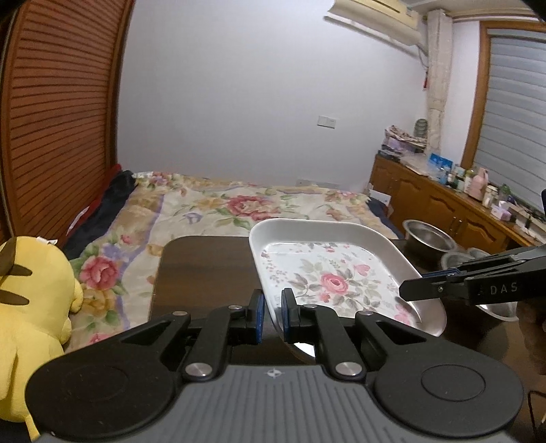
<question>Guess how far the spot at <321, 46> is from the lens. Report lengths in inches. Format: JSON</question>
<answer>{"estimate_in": 66}</answer>
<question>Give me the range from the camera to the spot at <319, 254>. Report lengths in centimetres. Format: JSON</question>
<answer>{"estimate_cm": 24}</answer>
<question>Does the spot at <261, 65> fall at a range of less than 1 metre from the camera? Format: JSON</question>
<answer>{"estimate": false}</answer>
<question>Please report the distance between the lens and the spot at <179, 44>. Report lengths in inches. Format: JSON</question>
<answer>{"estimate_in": 57}</answer>
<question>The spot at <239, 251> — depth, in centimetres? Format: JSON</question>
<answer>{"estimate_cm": 38}</answer>
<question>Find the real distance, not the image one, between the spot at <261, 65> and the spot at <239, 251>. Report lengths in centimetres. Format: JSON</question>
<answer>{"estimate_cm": 192}</answer>
